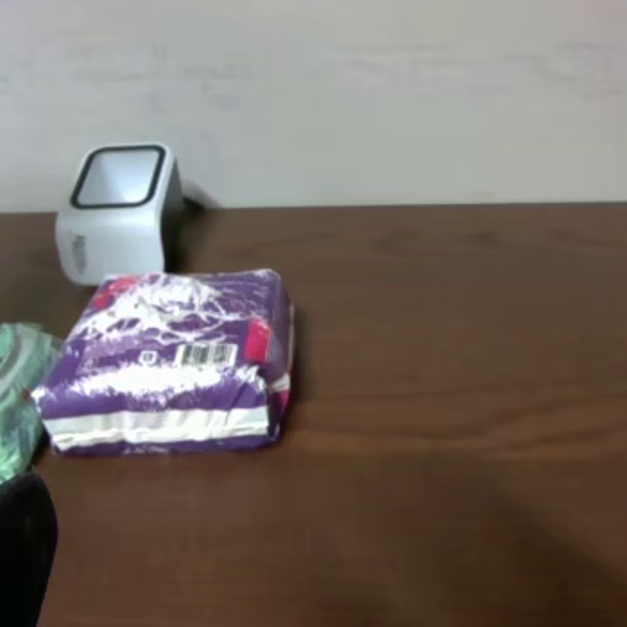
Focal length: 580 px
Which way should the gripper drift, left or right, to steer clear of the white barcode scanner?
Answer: right
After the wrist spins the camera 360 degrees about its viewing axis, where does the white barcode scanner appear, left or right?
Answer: left
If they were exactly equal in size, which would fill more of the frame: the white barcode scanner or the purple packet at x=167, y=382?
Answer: the purple packet
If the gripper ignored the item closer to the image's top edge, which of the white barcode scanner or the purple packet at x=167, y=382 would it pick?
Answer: the purple packet
